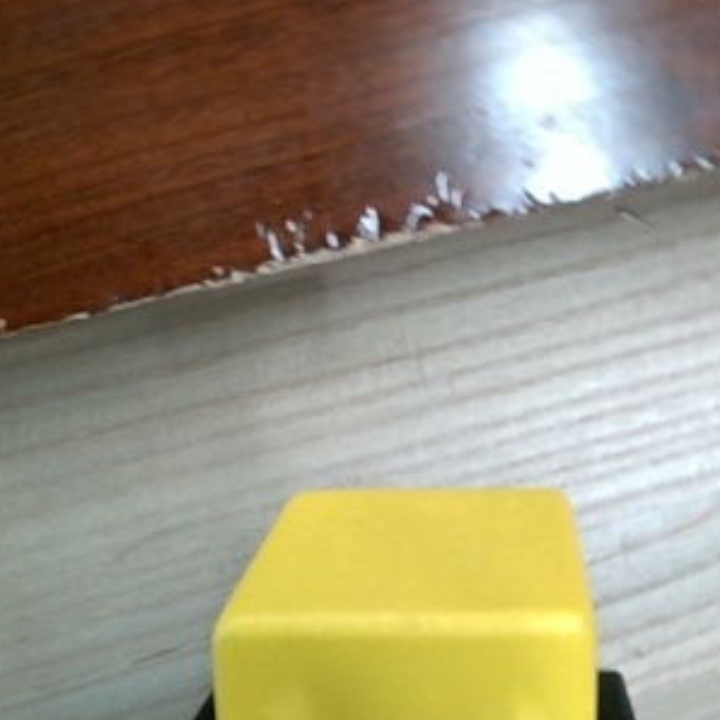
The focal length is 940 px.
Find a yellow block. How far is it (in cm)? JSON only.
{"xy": [407, 643], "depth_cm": 12.3}
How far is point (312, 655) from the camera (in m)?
0.123
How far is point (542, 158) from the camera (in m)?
0.197
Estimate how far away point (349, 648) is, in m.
0.123
